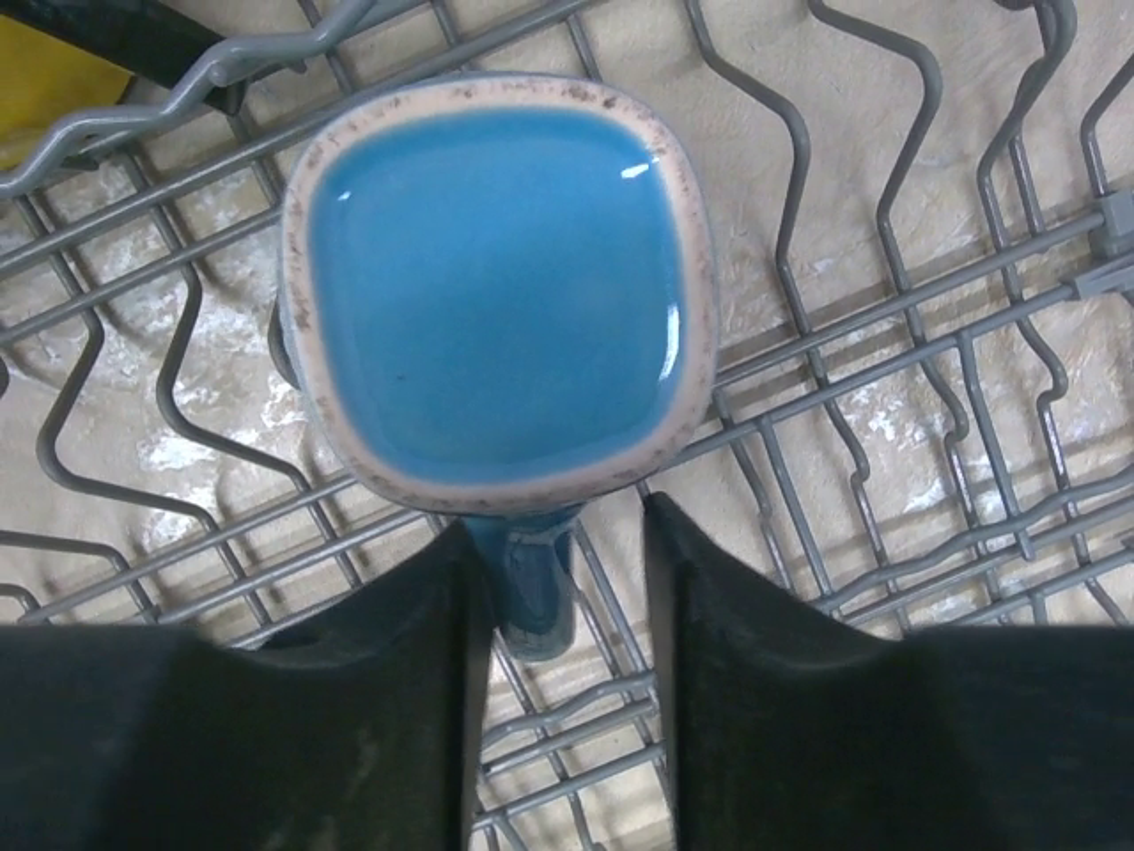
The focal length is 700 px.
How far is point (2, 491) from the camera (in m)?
0.191
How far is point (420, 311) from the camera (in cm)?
7.9
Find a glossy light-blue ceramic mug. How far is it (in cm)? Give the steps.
Position in the image: (498, 311)
Edge pixels: (296, 366), (713, 366)
Size in the image = 713 - 296 = 417 px
Actual size ≈ 4.8 cm
Depth = focal length × actual size / size in the image = 700 × 4.8 / 417 = 8.1 cm
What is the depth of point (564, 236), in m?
0.079
